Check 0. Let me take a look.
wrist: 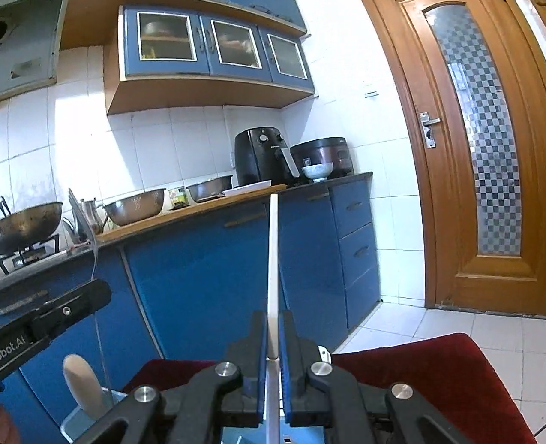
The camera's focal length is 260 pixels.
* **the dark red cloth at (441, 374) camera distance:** 24.0 cm
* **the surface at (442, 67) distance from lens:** 91.9 cm
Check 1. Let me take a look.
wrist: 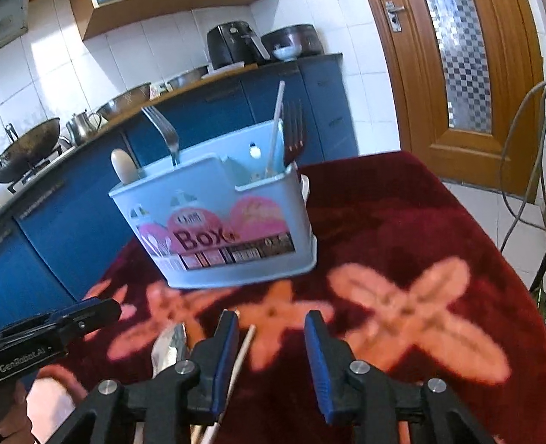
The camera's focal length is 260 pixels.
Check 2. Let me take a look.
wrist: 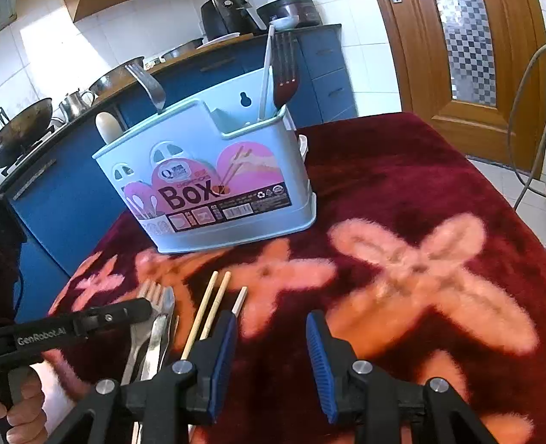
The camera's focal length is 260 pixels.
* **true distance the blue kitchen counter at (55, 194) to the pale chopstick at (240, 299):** 63.3 cm
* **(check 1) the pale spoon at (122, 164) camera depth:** 26.8 cm
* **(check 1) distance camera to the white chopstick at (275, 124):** 22.9 cm
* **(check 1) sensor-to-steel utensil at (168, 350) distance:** 20.4 cm
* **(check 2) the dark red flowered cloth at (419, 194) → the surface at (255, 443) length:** 24.4 cm
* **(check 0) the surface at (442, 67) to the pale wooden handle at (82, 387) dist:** 153.1 cm
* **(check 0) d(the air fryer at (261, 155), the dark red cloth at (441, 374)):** 102.4 cm
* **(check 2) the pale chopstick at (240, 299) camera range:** 18.4 cm
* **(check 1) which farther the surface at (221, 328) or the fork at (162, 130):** the fork at (162, 130)
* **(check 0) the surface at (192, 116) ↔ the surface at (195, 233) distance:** 82.0 cm
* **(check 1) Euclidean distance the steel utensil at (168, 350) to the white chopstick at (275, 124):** 22.7 cm
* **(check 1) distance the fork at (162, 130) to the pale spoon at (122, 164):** 6.6 cm
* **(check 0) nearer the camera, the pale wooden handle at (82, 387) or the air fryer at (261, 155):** the pale wooden handle
